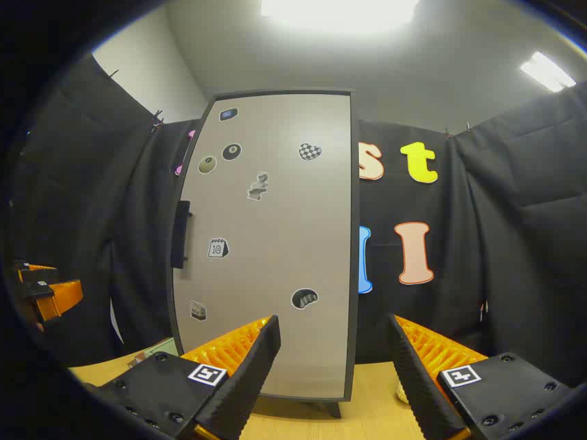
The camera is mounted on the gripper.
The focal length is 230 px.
distance from camera to the spot at pixel (163, 133), in centimetres? Tell me briefly.
=> Looks like 107.9 cm.
Which one is deeper in the image, the spot at pixel (467, 292) or the spot at pixel (315, 391)? Answer in a sentence.
=> That would be the spot at pixel (467, 292).
Tell me the distance between the camera and the spot at pixel (290, 147). (in centimetres) Tell me briefly.
=> Depth: 43.1 cm.
What's the distance from my viewpoint to the spot at pixel (323, 114), in centimetres? Tell me briefly.
=> 44.3 cm.
Which one is farther, camera-wise: the spot at pixel (406, 365) or the spot at pixel (500, 301)? Answer in a sentence.
=> The spot at pixel (500, 301) lies farther out.
Straight-line distance, the spot at pixel (406, 365) to the spot at pixel (290, 147), in centimetres? Tell me briefly.
=> Roughly 43.9 cm in a straight line.
In the actual world, the spot at pixel (163, 133) is how far from the spot at pixel (315, 391), in centimetres? Tell me briefly.
=> Somewhere around 150.1 cm.
